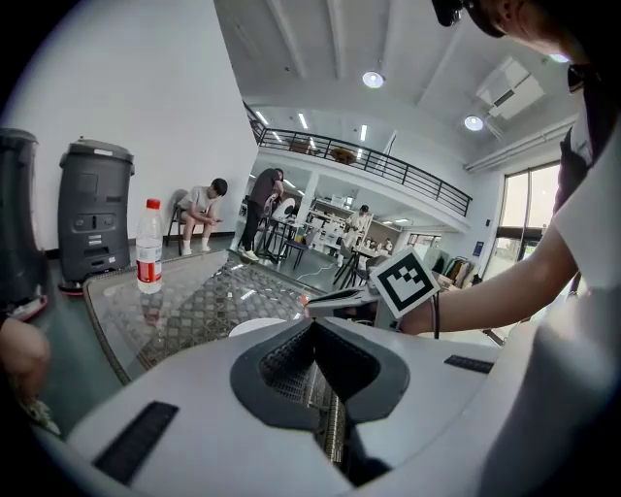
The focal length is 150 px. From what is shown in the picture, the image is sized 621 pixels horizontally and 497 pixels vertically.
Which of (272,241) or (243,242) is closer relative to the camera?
(243,242)

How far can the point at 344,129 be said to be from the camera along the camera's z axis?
16.952 ft

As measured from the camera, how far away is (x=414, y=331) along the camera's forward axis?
172 mm

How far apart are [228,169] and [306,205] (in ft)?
7.70

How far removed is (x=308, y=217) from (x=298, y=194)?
10.069 ft

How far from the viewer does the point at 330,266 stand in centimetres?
341.8

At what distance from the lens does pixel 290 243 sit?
2410 millimetres

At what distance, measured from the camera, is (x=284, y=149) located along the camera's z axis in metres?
4.29

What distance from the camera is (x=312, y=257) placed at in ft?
11.87

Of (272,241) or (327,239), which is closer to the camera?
(272,241)

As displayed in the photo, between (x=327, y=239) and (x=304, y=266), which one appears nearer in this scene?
(x=304, y=266)

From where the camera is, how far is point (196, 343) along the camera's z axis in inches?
8.20

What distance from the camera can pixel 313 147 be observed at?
13.846ft

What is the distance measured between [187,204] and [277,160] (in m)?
3.73

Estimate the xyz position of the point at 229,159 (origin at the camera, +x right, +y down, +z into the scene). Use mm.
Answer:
(-1378, -1483, 2076)

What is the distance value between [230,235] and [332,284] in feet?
7.66

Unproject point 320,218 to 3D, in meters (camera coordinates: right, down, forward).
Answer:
(0.306, -0.891, 4.546)

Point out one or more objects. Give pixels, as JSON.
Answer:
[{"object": "plate", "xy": [254, 325]}]
